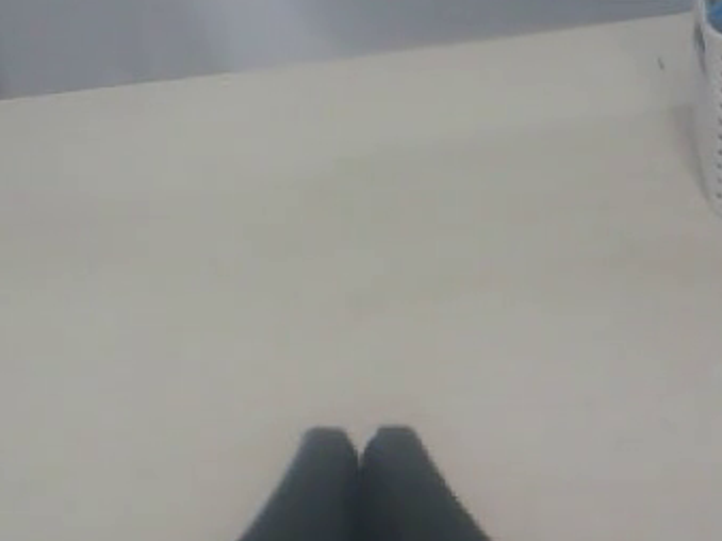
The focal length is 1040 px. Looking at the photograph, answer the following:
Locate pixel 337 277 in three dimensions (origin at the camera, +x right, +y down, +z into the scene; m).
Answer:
(-0.011, 0.004, 0.509)

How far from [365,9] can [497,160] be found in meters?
0.246

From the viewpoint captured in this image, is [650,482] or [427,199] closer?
[650,482]

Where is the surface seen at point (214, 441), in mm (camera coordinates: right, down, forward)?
(-59, 69, 424)

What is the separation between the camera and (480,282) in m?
0.493

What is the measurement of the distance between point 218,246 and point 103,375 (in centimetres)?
10.5

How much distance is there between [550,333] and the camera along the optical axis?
0.458 metres

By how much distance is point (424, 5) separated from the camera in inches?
30.97

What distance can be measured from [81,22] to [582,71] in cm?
34.8

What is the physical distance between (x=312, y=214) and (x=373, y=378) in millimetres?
139

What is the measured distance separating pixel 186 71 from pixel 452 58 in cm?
20.6

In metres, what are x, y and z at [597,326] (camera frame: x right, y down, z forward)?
(0.103, 0.025, 0.457)

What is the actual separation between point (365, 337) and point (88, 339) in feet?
0.425

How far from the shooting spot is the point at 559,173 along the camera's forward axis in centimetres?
56.7

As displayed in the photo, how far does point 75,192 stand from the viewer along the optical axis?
0.604 meters

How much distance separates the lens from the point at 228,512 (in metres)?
0.393

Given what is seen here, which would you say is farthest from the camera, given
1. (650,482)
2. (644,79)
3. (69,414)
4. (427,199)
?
(644,79)

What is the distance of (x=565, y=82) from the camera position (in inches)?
25.89

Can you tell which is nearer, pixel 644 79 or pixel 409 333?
pixel 409 333

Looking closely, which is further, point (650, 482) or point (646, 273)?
point (646, 273)

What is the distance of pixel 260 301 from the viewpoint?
19.63 inches

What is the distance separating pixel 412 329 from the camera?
1.539ft

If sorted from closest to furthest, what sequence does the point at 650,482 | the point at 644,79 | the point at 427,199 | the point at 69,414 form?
1. the point at 650,482
2. the point at 69,414
3. the point at 427,199
4. the point at 644,79
